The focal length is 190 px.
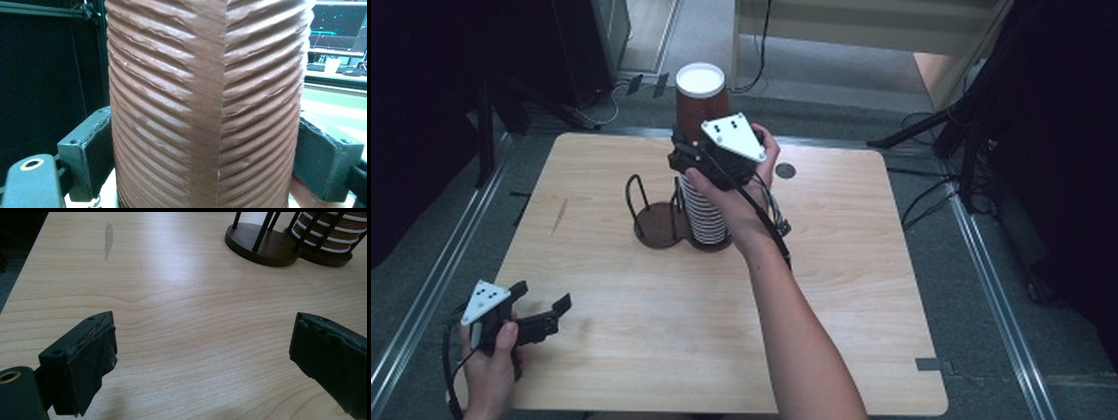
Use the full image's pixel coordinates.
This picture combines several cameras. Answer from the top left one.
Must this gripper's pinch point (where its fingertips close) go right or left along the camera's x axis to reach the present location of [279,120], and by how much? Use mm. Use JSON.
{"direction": "right", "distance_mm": 20}

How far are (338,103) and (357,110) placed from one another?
4.02 inches

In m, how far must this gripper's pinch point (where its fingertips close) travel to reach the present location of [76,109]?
1.273

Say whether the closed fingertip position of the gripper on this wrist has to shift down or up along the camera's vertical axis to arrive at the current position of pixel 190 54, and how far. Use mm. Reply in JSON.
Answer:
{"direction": "up", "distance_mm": 18}

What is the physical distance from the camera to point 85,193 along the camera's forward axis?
0.069 meters

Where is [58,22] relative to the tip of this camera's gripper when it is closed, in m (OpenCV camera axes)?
(-0.670, -0.435, 0.879)

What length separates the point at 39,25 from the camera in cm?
91.2

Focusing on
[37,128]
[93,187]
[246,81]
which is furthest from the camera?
[37,128]

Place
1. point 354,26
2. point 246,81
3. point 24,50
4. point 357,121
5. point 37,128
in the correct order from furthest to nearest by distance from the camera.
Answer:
point 354,26, point 357,121, point 37,128, point 24,50, point 246,81

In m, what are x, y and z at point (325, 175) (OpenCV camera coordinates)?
(0.051, 0.026, 0.067)

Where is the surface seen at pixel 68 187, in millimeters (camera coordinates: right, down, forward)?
(-40, 30, 66)

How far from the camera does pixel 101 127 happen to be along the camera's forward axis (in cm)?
7.4

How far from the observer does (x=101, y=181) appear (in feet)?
0.242

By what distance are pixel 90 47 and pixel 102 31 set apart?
128 mm

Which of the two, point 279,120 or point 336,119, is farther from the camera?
point 336,119

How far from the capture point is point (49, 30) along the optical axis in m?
0.962

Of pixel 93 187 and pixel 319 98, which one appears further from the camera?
pixel 319 98

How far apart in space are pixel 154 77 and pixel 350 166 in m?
0.072

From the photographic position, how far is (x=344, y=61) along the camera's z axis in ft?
4.529

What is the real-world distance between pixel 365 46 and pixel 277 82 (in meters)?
1.817

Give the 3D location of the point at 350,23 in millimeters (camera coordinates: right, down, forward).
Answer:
(1167, -558, 1307)

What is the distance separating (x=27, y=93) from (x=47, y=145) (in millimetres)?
309

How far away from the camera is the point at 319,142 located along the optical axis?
0.226 feet

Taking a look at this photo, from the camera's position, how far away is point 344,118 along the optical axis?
1193 mm

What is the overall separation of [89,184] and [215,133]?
51 mm

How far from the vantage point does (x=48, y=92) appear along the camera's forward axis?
1.016 meters

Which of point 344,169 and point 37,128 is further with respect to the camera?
point 37,128
